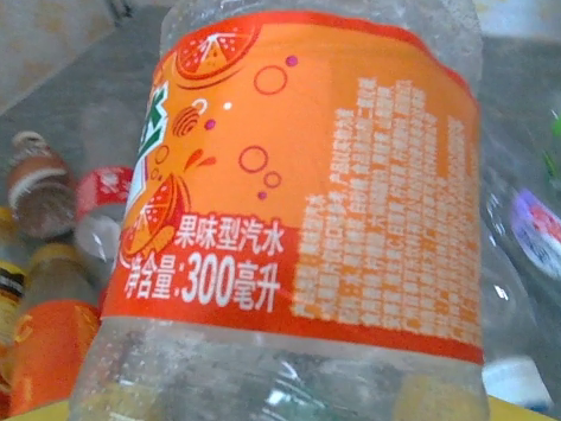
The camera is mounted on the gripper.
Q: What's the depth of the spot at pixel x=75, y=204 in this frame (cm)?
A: 39
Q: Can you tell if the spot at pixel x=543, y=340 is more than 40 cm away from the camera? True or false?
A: False
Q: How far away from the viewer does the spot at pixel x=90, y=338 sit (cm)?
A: 28
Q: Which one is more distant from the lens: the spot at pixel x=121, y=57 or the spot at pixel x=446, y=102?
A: spot at pixel x=121, y=57
